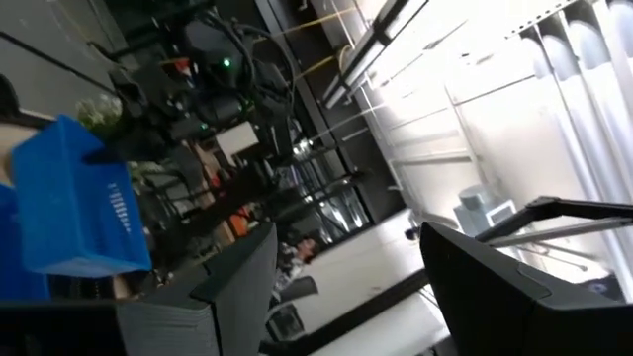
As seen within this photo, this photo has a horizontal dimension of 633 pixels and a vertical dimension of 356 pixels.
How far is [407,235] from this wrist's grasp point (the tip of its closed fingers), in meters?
5.415

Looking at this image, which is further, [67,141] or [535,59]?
[535,59]

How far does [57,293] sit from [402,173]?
16.622 feet

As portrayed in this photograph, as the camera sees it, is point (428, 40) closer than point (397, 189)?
Yes

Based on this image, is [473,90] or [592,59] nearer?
[592,59]

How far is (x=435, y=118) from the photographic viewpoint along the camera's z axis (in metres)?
3.696

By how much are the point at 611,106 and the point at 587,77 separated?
6.72 inches

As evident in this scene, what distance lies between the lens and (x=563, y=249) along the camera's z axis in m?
2.900

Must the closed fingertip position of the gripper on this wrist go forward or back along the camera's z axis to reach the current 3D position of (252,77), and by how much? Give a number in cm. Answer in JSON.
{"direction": "forward", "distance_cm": 30.4}

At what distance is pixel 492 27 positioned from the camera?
2.375 meters

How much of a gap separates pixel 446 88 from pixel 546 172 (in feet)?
4.058

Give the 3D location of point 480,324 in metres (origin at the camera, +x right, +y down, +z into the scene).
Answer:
(0.037, 0.033, 0.074)

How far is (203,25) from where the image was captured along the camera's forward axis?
362 mm

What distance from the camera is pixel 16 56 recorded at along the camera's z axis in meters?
2.230

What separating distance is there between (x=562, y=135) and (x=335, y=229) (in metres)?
3.785

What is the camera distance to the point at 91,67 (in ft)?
10.497

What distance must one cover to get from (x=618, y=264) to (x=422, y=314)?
3414 millimetres

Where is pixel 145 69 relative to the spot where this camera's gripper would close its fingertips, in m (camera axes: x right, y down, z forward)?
(-0.205, -0.144, 0.248)

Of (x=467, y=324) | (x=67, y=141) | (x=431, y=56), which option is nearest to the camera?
(x=467, y=324)

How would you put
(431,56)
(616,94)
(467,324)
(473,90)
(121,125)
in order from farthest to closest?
(431,56), (473,90), (616,94), (121,125), (467,324)

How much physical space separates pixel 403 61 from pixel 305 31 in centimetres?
189.3

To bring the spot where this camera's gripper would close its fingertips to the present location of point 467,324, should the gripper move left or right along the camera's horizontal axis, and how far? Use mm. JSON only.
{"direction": "right", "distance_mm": 26}

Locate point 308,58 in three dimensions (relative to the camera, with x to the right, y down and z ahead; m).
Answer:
(-0.178, -1.878, 4.909)

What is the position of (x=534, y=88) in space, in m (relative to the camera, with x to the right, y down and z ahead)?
(1.544, -0.667, 2.281)

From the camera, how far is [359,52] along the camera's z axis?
9.448ft

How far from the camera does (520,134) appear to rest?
8.597 feet

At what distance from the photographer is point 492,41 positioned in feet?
7.980
